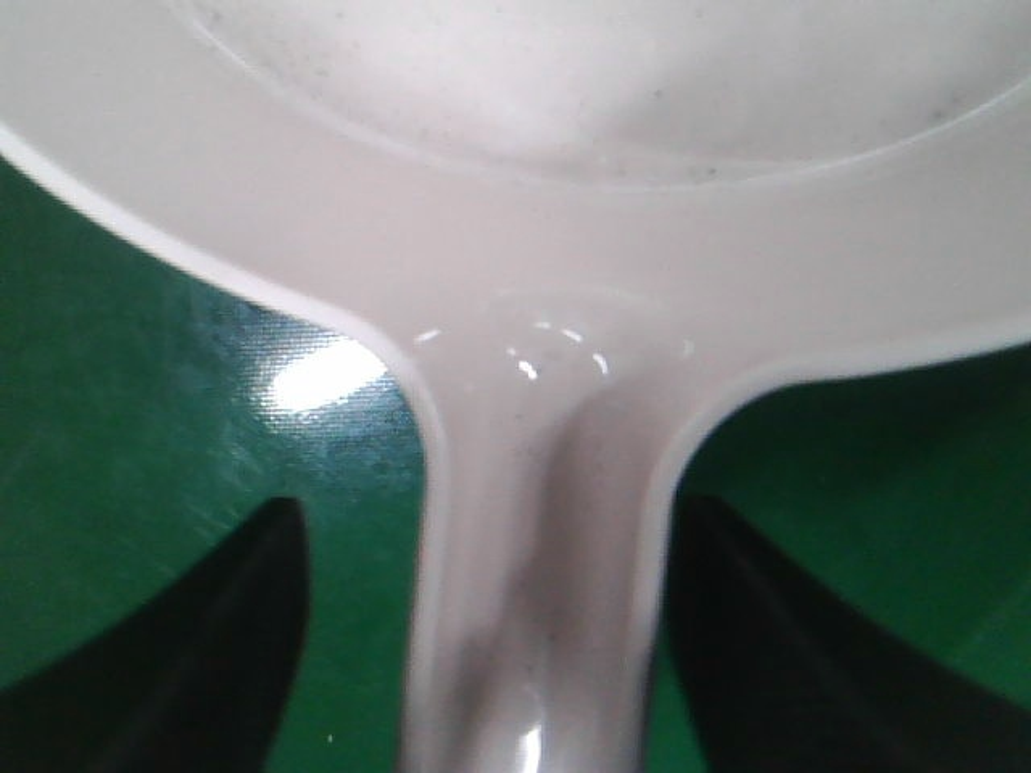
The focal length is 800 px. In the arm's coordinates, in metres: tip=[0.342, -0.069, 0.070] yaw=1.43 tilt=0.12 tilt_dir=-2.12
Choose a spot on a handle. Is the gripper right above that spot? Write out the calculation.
Handle: at (540, 612)
Where the gripper would land: (494, 550)
Offset right in the image: about 0.007 m
Offset up in the image: about 0.005 m (as if seen from straight overhead; perspective puts the point's pixel below the landing spot)
Image right, in the arm's axes = (cos(yaw), sin(yaw)) = (cos(1.43), sin(1.43)) = (0.140, 0.990)
Image up, in the arm's axes = (-sin(yaw), cos(yaw)) = (-0.990, 0.140)
Move = offset right * image right + offset up * image up = 0.007 * (0.140, 0.990) + 0.005 * (-0.990, 0.140) = (-0.004, 0.008) m
Target = tip + move = (0.342, -0.069) + (-0.004, 0.008) = (0.338, -0.061) m
Distance to move = sqrt((-0.004)^2 + 0.008^2) = 0.009 m
Lined up (within 0.02 m)? 0.009 < 0.02, so yes
